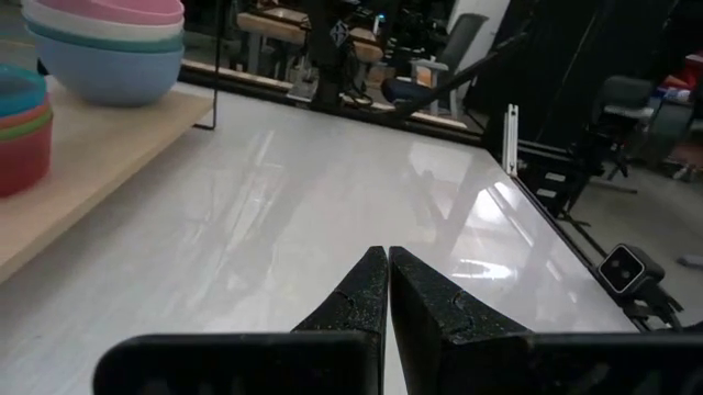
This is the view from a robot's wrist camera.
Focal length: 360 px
how far to strafe and how far to raise or lower to aim at the orange bowl at pixel x=11, y=121
Give it in millimetres. A rough figure will do. Answer in JSON. Count right and up as positive.
Answer: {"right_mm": -231, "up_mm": 26}
From the fingertips, how far forward (along the gripper axis) is the orange bowl at pixel x=11, y=121 (millimetres)? A rough figure will do. Answer in JSON.
Answer: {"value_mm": 133}
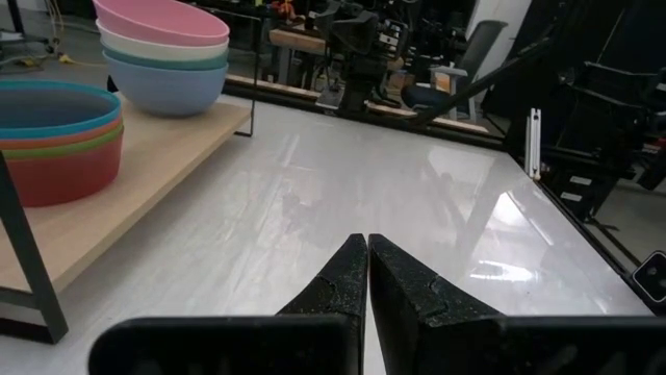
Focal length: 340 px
how far to strafe and how far to raise or lower to aim at the teal bowl at pixel x=209, y=64
Give it in millimetres. A rough figure will do. Answer in JSON. Count right and up as positive.
Answer: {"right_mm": -170, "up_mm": 61}
From the fingertips, how far forward (along the gripper axis) is the shelf board at pixel x=79, y=227 (millimetres)? A rough figure will do. Answer in JSON.
Answer: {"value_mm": 124}
